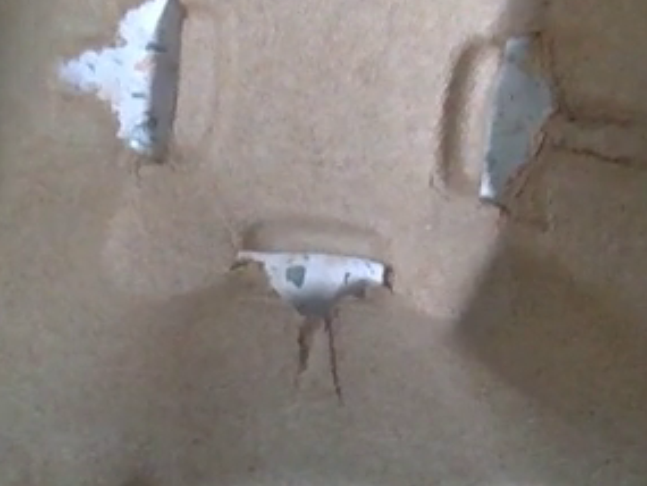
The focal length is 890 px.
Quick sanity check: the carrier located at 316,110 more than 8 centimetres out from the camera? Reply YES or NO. YES
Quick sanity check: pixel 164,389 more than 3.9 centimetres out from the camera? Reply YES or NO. YES
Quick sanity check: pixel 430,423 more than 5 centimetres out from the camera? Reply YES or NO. YES
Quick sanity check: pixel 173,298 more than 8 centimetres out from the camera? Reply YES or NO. YES
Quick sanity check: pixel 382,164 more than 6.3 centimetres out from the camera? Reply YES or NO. YES
